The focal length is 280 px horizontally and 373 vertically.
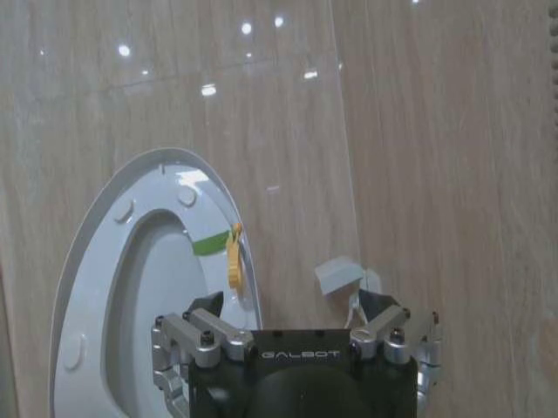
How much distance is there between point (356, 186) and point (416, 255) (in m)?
0.29

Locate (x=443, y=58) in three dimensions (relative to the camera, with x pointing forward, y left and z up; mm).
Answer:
(457, -270, 189)

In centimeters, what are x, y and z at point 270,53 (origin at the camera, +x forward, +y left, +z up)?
(88.3, 2.6, 37.4)

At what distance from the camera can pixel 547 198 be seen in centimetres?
30.6

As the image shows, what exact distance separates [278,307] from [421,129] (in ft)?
1.72

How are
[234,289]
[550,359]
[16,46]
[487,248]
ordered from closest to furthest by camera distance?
[550,359] < [487,248] < [234,289] < [16,46]

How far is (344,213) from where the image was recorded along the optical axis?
859 mm

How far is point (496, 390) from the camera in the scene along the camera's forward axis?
0.41 meters

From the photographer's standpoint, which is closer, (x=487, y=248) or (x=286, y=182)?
(x=487, y=248)

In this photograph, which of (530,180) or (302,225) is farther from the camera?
(302,225)

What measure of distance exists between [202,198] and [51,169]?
597 millimetres

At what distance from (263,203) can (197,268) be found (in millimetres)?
315

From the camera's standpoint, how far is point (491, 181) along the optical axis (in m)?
0.38

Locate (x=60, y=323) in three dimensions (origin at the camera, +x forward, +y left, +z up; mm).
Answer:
(511, 398, -152)

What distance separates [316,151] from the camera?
2.854ft

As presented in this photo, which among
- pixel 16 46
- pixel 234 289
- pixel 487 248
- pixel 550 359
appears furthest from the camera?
pixel 16 46

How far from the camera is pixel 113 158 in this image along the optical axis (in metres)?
0.85

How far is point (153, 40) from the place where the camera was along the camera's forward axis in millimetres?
859

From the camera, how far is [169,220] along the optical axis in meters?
0.59

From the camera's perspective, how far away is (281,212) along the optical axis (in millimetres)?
856

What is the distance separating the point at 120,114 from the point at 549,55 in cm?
95.0

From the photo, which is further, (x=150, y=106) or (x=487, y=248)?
(x=150, y=106)

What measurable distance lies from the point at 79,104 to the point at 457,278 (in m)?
1.03
